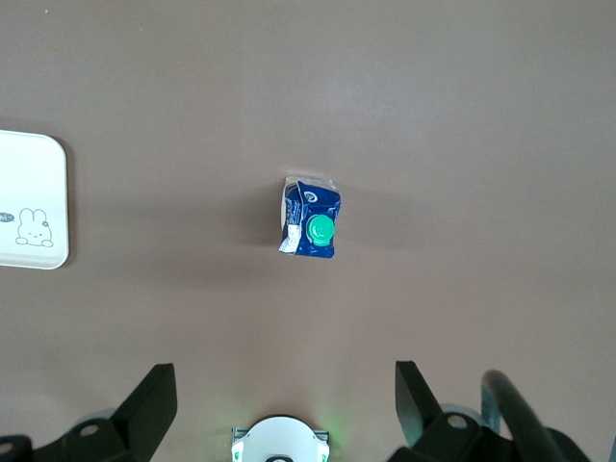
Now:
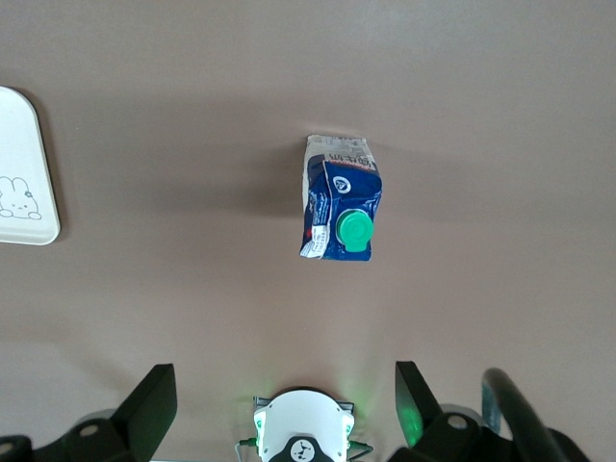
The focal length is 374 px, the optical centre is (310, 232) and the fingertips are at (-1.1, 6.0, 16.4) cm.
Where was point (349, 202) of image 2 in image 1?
[316, 208]
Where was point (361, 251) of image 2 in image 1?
[326, 246]
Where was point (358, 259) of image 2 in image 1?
[324, 256]
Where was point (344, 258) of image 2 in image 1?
[312, 254]
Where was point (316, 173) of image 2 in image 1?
[291, 190]
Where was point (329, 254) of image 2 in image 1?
[301, 251]
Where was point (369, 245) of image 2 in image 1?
[332, 242]
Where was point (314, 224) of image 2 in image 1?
[289, 224]
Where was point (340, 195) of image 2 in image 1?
[309, 203]
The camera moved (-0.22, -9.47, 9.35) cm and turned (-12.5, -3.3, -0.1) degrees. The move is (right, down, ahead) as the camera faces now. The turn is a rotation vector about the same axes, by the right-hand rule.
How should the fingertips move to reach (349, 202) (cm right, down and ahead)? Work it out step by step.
In image 1: (316, 208)
Lens distortion: small
With the camera's turn undone = (316, 208) rotated by (12.5, 3.3, 0.1) degrees = (338, 123)
Disparity in y = 123 - 202 = -79 px
Pixels from centre = 123 - 232 = -109 px
Depth = (focal length · move down - pixels from centre · move ahead) / disparity = (374 · (-9.47) - (-109) · 9.35) / (-79) = (-3541.78 - (-1019.15)) / (-79) = -2522.63 / (-79) = 31.9 cm
Right of the camera = (x - centre x) · depth / focal length = (349 - 310) · 31.9 / 374 = 3.3 cm
Down from the camera = (y - centre y) · depth / focal length = (202 - 232) · 31.9 / 374 = -2.6 cm
Offset = (right, down, depth) - fingertips = (3.3, -2.6, 31.9) - (-1.1, 6.0, 16.4) = (4.4, -8.6, 15.5) cm
Is that point where the fingertips would close? no
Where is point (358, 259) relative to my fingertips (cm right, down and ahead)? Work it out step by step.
In image 1: (324, 256)
Lens distortion: small
With the camera's turn undone = (324, 256) rotated by (12.5, 3.3, 0.1) degrees = (346, 174)
Disparity in y = 174 - 259 = -85 px
Pixels from centre = 174 - 232 = -58 px
Depth = (focal length · move down - pixels from centre · move ahead) / disparity = (374 · (-9.47) - (-58) · 9.35) / (-85) = (-3541.78 - (-542.3)) / (-85) = -2999.48 / (-85) = 35.3 cm
Right of the camera = (x - centre x) · depth / focal length = (358 - 310) · 35.3 / 374 = 4.5 cm
Down from the camera = (y - centre y) · depth / focal length = (259 - 232) · 35.3 / 374 = 2.5 cm
Offset = (right, down, depth) - fingertips = (4.5, 2.5, 35.3) - (-1.1, 6.0, 16.4) = (5.6, -3.5, 18.9) cm
Is that point where the fingertips would close? no
